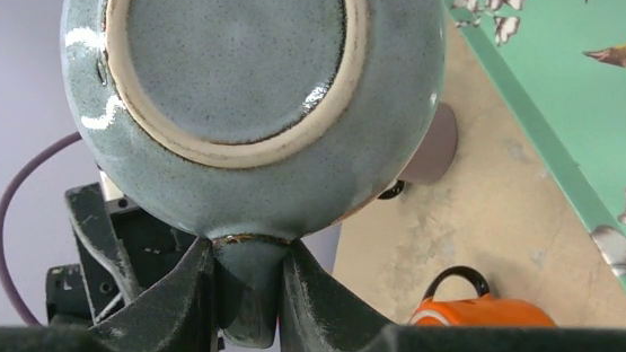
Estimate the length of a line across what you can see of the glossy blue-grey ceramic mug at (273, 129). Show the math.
True size ≈ 7.5 cm
Endpoints: (79, 129), (426, 129)
Apparent size = 426 − 79 = 347 px
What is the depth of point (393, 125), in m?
0.102
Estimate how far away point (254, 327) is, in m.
0.121
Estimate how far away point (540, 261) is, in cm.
38.1
